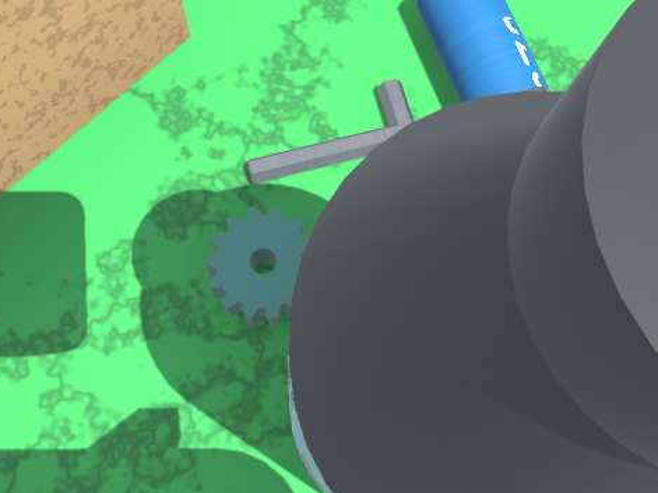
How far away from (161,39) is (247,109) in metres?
0.029

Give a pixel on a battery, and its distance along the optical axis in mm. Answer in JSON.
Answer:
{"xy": [478, 34], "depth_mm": 192}

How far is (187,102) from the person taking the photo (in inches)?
8.08

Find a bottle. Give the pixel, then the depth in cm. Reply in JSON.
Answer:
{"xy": [595, 298], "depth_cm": 3.8}

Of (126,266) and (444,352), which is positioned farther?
(126,266)

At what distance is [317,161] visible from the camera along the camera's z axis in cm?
19.7

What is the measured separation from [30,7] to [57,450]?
0.332 ft

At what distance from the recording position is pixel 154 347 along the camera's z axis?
187mm

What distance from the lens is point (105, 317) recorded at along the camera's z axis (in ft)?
0.618

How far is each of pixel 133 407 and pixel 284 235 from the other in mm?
56

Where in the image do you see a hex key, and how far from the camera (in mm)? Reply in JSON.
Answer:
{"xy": [338, 145], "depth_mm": 198}

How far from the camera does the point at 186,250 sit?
0.194m

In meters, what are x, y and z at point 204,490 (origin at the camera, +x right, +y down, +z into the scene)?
(-0.029, 0.058, 0.179)

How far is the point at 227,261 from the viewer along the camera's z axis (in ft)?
0.596

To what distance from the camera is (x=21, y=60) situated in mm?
162

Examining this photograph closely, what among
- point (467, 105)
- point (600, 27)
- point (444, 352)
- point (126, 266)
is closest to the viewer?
point (444, 352)

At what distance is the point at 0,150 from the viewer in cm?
18.0

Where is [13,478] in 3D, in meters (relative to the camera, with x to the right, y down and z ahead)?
(-0.075, 0.055, 0.177)

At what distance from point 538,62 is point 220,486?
141mm

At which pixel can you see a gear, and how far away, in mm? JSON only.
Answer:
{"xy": [253, 250], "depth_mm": 183}
